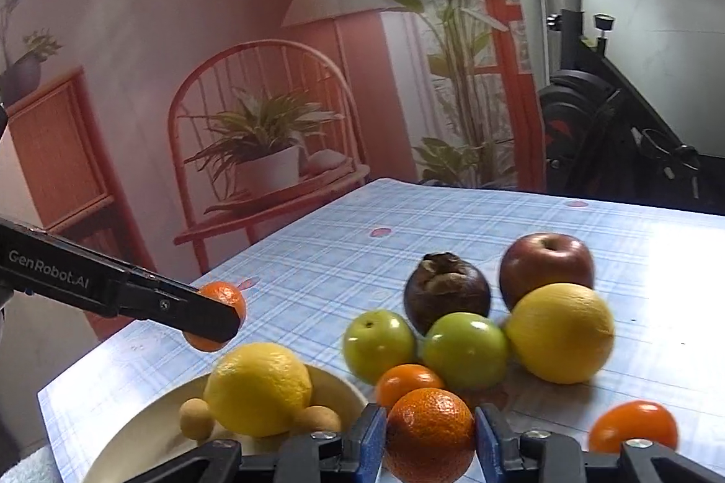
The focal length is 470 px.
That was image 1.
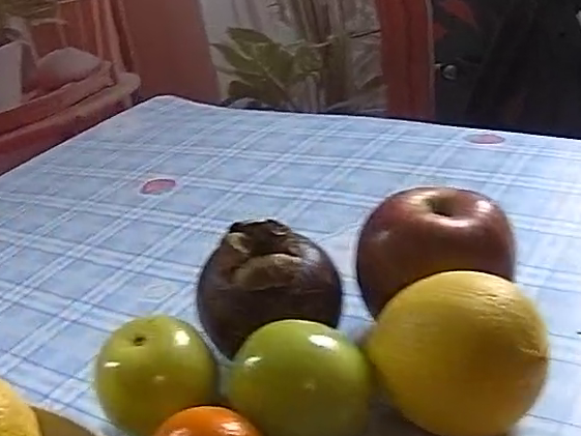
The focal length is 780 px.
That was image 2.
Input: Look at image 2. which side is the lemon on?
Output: right
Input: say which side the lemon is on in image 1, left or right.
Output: right
